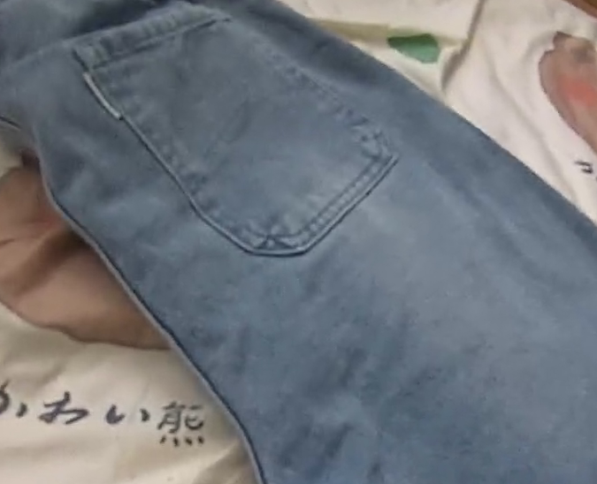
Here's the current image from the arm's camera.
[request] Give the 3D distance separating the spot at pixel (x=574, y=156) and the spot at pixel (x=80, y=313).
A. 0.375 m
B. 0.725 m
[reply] A
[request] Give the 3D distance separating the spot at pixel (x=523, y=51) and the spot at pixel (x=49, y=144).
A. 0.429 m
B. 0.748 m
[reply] A
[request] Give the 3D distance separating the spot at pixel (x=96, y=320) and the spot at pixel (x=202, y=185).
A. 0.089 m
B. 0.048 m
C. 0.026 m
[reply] A
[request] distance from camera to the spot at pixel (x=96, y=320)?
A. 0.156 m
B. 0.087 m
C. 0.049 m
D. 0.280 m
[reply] D
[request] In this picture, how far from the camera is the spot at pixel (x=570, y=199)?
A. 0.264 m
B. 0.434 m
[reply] B
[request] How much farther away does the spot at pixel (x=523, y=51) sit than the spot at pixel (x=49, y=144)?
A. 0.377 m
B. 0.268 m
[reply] B
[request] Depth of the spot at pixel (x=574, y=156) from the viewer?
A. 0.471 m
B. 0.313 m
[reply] A
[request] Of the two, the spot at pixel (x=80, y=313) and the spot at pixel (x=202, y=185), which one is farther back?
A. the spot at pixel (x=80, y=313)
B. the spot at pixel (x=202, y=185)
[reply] B
